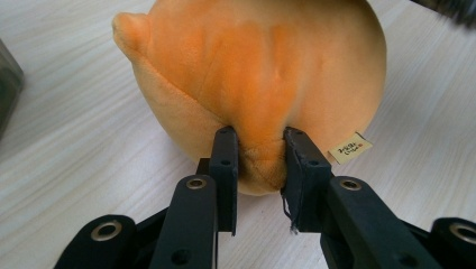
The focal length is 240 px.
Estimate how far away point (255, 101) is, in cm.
9.2
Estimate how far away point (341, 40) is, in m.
0.119
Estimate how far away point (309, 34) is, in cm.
11.5
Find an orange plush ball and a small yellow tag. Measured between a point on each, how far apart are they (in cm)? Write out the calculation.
Orange plush ball: pixel (264, 72), depth ≈ 10.5 cm
Small yellow tag: pixel (349, 148), depth ≈ 11.5 cm
Gap in the image plane ≈ 5.3 cm
Depth gap = 11.5 - 10.5 = 1.0 cm
Straight-line distance = sqrt(gap in the image plane^2 + depth gap^2) = sqrt(5.3^2 + 1.0^2) = 5.4 cm
